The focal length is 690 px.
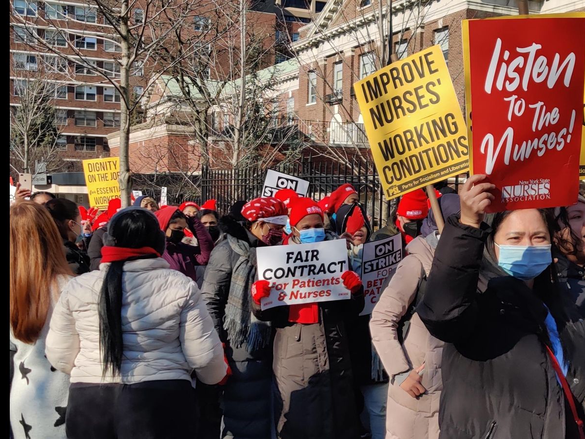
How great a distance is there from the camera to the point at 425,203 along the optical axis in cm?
585

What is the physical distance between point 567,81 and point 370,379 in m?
2.90

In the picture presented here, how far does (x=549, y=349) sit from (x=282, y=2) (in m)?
61.1

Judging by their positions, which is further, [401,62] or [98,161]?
[98,161]

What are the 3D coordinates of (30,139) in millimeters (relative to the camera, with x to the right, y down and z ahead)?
(-14502, -4447, 38428)

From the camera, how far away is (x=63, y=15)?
10.9 m

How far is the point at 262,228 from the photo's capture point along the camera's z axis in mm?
5750

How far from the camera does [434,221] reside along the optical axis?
454cm

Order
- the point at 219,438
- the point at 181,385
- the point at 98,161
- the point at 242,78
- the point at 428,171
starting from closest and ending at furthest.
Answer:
the point at 181,385 → the point at 428,171 → the point at 219,438 → the point at 98,161 → the point at 242,78

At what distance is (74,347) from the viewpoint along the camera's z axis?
368 centimetres

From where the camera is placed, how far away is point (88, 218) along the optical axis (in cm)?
1371

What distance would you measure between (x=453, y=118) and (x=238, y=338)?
221cm

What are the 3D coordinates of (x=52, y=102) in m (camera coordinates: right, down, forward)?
(-11.89, -5.81, 34.30)

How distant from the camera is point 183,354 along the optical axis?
3.67 metres

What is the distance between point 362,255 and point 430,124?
4.37 ft

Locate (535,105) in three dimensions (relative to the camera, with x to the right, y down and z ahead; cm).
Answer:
(109, -52, 309)

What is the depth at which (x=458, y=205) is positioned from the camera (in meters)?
4.67

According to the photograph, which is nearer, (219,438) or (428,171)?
(428,171)

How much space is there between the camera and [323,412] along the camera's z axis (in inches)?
185

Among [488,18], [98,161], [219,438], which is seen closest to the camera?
[488,18]

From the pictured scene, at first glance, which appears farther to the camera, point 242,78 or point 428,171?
point 242,78

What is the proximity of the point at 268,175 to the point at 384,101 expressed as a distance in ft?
14.9

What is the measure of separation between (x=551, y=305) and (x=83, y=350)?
235 centimetres
